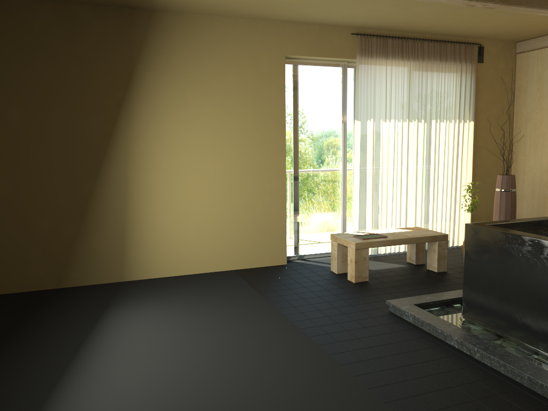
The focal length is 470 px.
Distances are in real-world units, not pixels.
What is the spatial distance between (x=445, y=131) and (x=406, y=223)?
1.26m

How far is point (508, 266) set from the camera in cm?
317

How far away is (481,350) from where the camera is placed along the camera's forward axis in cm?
290

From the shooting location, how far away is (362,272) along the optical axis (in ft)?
15.2

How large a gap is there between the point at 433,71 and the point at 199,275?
369 centimetres

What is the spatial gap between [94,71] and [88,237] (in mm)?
1586

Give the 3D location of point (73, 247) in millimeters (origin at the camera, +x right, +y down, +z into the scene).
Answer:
(-1930, 474, 4570)

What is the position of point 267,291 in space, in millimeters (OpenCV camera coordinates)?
(-62, 864, 4376)

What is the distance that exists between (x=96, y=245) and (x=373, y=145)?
3.24 m

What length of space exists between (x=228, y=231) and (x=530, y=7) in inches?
139

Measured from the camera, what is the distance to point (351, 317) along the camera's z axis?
3.70 meters

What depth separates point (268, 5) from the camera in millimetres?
4495

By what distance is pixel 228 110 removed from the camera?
16.3 ft

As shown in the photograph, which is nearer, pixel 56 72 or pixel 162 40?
pixel 56 72

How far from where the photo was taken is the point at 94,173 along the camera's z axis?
457 cm

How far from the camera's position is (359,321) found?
3.62 metres

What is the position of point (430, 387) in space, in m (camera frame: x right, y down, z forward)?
(0.87, 1.05, 2.63)

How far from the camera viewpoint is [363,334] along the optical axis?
3.37 meters

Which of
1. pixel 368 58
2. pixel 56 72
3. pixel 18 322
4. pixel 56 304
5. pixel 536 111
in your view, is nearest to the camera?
pixel 18 322

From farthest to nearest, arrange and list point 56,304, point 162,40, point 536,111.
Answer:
point 536,111 → point 162,40 → point 56,304

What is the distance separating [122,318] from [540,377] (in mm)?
2879

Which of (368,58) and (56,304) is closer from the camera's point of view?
(56,304)
